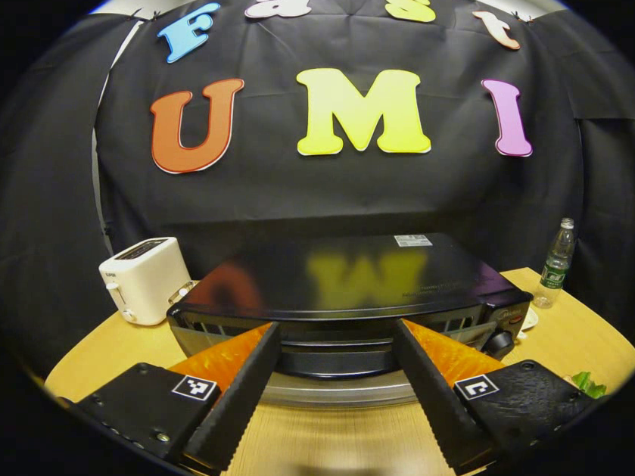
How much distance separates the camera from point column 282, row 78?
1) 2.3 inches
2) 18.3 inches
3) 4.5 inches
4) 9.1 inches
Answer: 2)
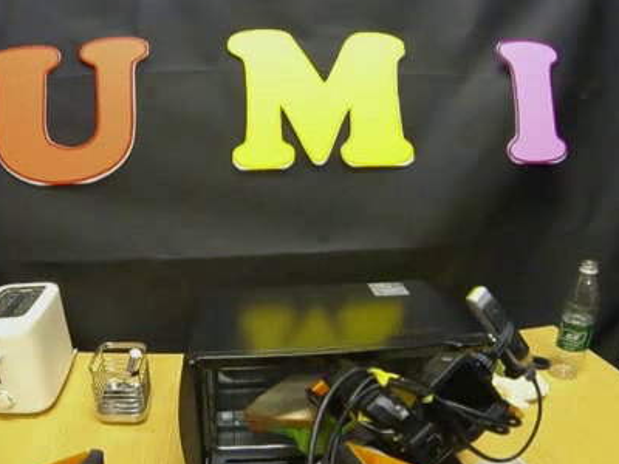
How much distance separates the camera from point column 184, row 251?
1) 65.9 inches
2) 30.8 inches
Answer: 2)
